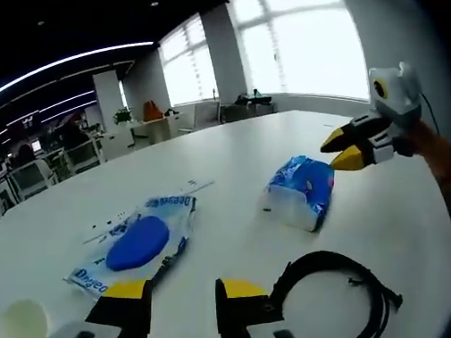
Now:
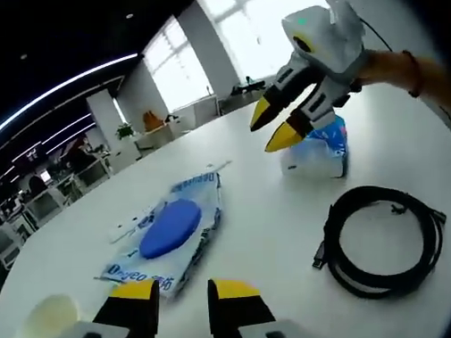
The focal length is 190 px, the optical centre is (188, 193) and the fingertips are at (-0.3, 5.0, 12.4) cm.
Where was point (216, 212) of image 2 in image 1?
[181, 241]
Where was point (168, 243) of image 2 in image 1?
[133, 260]
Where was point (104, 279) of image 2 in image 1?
[71, 282]
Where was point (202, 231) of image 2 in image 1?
[164, 258]
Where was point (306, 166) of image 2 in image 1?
[280, 212]
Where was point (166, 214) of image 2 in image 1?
[137, 228]
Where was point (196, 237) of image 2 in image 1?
[158, 262]
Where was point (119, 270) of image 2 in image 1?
[85, 275]
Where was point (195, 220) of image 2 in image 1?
[161, 242]
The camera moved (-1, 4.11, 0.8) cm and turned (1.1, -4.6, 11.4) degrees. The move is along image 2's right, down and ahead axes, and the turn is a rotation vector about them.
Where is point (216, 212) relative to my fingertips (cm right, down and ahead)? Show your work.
Match in image 1: (181, 241)
Lens distortion: small
Corrected for the turn = (181, 241) rotated by (-1.1, 4.6, -11.4) degrees = (206, 244)
Parallax in y = 244 - 212 = 32 px
Pixels from centre = 244 - 193 = 51 px
Depth = (focal length * move down - pixels from centre * move ahead) / parallax = (190 * 4.11 - 51 * 0.8) / 32 = (780.9 - 40.8) / 32 = 740.1 / 32 = 23.1 cm
Right of the camera = (x - centre x) * depth / focal length = (216 - 188) * 23.1 / 190 = 3.4 cm
Down from the camera = (y - centre y) * depth / focal length = (212 - 193) * 23.1 / 190 = 2.3 cm
From the fingertips = (right, down, depth) - fingertips = (3.4, 2.3, 23.1) - (-0.3, 5.0, 12.4) = (3.7, -2.7, 10.7) cm
Between the fingers? no
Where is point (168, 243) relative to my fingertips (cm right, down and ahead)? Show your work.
Match in image 1: (133, 260)
Lens distortion: too large to triangulate
Depth: about 21.2 cm
Right of the camera: about -2.3 cm
Down from the camera: about 5.8 cm
From the fingertips = (right, down, depth) - fingertips = (-2.3, 5.8, 21.2) - (-0.3, 5.0, 12.4) = (-2.0, 0.8, 8.8) cm
Between the fingers? no
